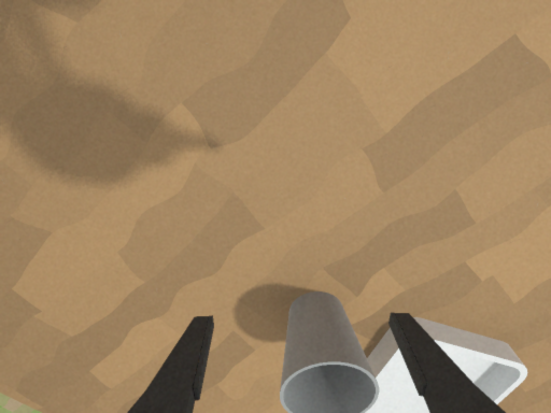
The tray at (x=455, y=339) sits 14.0 inches from the camera.
The cup at (x=322, y=344) sits 10.9 inches from the camera.
The surface at (x=72, y=304) sits 13.8 inches from the camera.
The surface at (x=424, y=250) sits 12.7 inches from the camera.
The surface at (x=200, y=247) sits 12.6 inches from the camera.
The surface at (x=348, y=19) sits 9.1 inches from the camera.
The distance from the camera to the surface at (x=373, y=233) is 12.4 inches.
In this image, the depth of the surface at (x=516, y=150) is roughly 10.9 inches.
